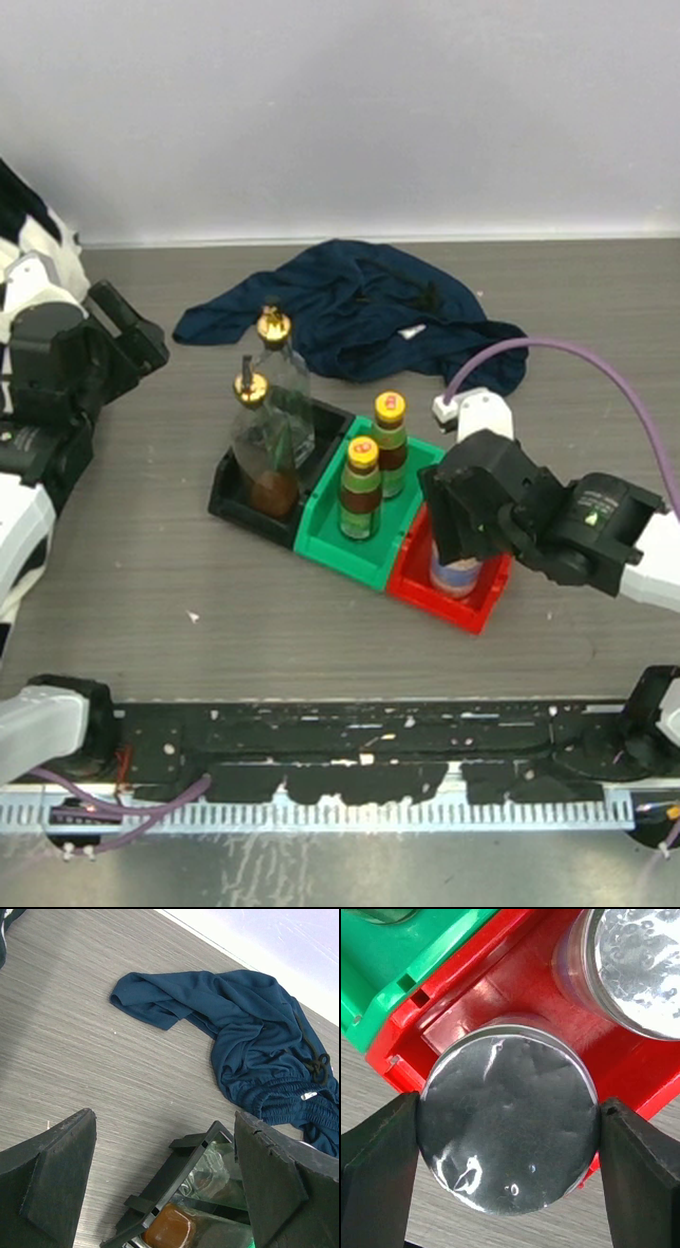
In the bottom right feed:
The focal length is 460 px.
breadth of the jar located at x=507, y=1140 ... 5.5 cm.
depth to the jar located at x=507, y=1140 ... 13.4 cm.
